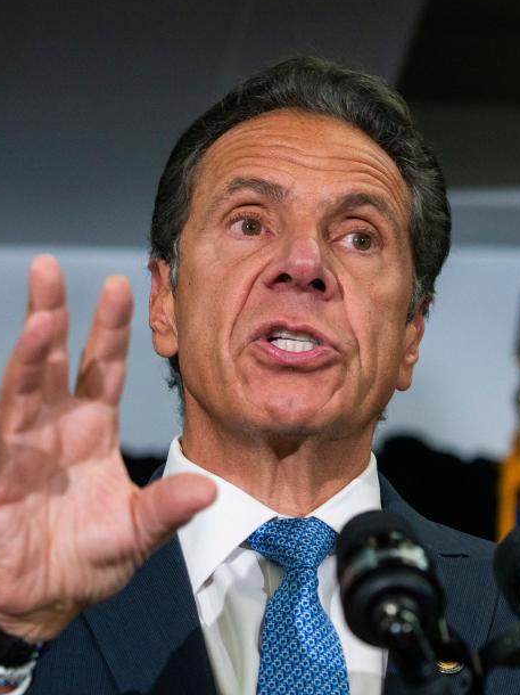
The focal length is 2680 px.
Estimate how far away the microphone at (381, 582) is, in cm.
118.1
